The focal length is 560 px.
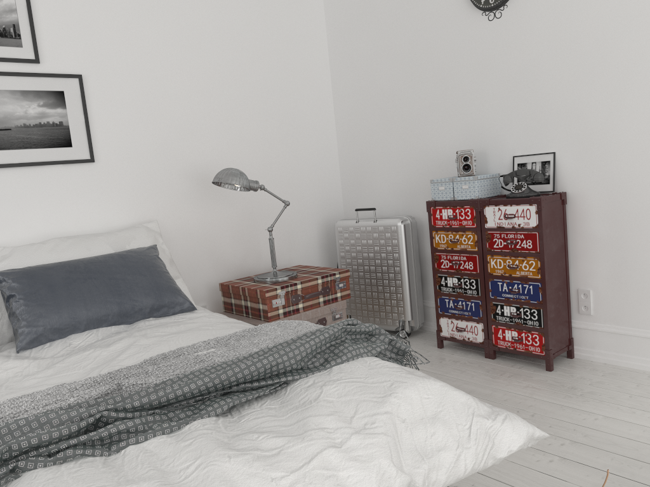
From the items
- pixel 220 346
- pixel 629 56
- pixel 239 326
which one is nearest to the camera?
pixel 220 346

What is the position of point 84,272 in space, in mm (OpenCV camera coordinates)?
(-1135, 139, 2660)

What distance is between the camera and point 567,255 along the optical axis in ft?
10.1

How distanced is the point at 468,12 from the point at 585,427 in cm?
238

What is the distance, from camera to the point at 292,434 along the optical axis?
1.44 metres

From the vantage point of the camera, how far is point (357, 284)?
400cm

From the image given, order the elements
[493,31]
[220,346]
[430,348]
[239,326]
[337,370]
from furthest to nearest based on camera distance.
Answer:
1. [430,348]
2. [493,31]
3. [239,326]
4. [220,346]
5. [337,370]

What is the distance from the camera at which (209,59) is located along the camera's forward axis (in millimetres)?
3662

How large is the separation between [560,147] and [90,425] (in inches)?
105

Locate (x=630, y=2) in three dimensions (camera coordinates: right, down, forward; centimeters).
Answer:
(146, -116, 269)

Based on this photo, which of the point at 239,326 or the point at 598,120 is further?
the point at 598,120

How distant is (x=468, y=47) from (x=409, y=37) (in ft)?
1.56

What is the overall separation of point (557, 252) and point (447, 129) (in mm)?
1074

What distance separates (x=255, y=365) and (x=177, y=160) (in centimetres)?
216

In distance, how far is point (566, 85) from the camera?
9.79 ft

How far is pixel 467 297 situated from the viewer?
10.9 ft

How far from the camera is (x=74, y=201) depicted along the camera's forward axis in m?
3.14

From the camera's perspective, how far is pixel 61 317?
246cm

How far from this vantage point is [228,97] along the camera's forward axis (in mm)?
3760

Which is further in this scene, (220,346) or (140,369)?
(220,346)

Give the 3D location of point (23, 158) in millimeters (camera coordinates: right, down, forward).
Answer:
(-1586, -449, 2964)

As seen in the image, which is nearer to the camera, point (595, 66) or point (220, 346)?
point (220, 346)

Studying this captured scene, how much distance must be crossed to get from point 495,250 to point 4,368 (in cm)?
243
